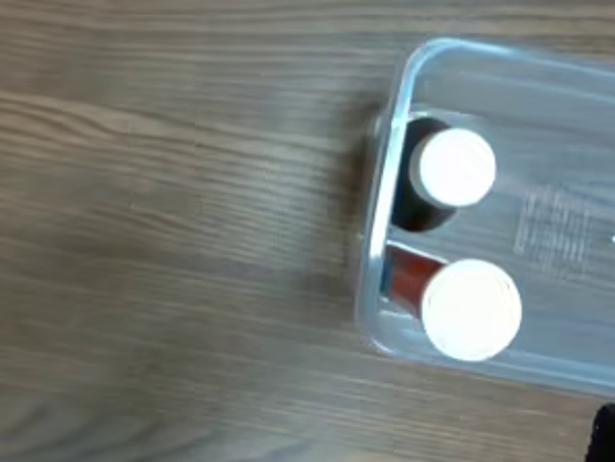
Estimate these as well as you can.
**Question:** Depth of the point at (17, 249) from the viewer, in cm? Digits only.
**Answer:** 34.9

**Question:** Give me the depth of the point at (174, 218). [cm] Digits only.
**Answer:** 35.9

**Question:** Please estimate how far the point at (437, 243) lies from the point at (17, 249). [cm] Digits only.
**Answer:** 22.7

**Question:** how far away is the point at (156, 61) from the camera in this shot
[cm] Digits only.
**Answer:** 35.5

